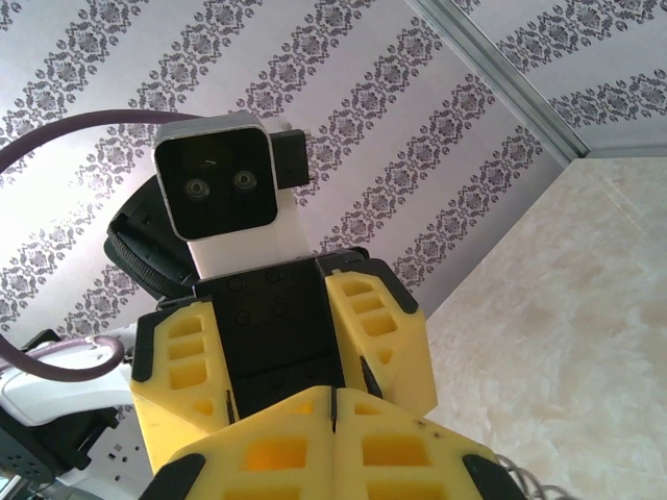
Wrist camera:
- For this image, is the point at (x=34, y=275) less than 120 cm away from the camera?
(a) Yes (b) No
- (a)
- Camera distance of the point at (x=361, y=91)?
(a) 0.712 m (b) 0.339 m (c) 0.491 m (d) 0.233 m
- (a)
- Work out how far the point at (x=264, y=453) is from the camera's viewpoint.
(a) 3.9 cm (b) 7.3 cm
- (b)
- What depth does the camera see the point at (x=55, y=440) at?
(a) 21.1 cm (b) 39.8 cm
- (b)
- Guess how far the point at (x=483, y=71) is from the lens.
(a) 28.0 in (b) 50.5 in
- (a)
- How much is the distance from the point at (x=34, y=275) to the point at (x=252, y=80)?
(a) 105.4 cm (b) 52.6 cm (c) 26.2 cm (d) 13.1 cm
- (b)
